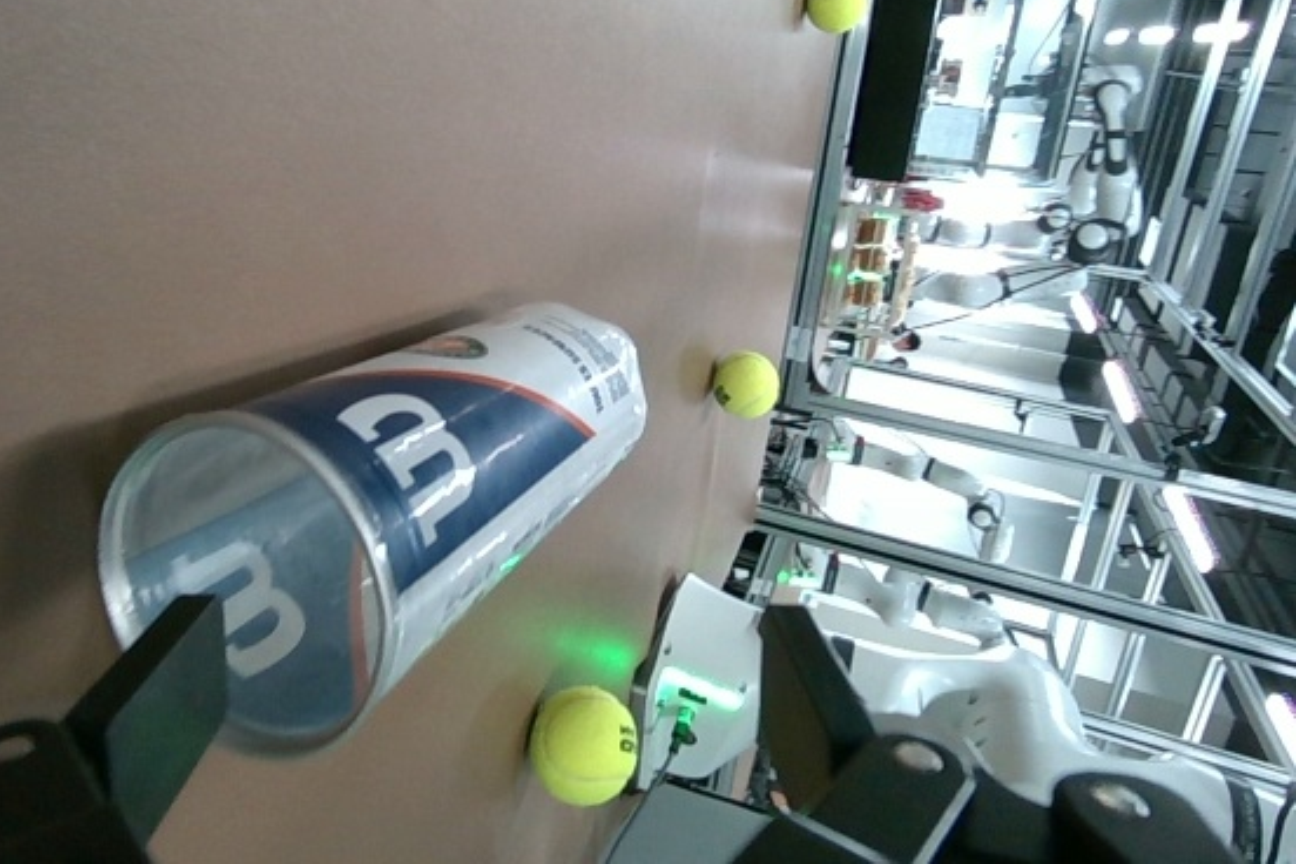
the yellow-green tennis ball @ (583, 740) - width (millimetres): 63
